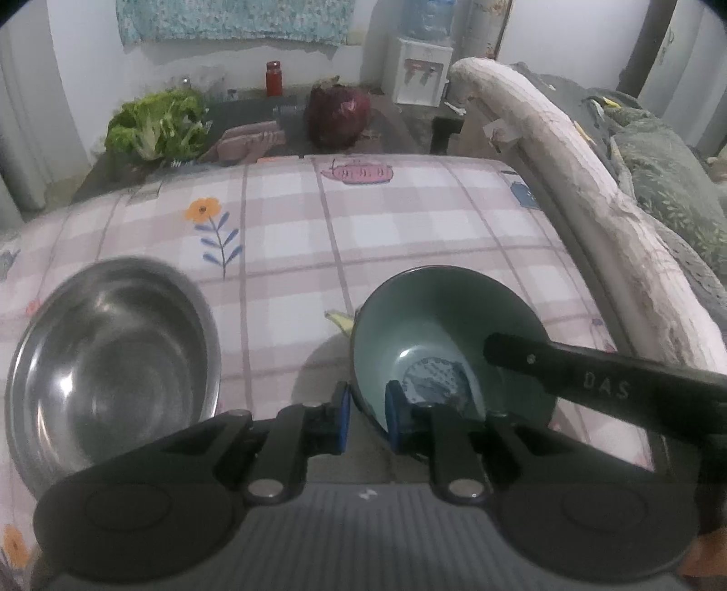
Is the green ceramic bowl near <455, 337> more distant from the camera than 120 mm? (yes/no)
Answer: Yes
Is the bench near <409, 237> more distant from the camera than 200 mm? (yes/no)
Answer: Yes
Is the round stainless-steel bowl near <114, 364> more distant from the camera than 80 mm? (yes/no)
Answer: Yes
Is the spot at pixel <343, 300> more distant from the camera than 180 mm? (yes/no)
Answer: Yes
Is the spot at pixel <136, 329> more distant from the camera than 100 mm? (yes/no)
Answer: Yes
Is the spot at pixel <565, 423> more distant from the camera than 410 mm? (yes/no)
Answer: No
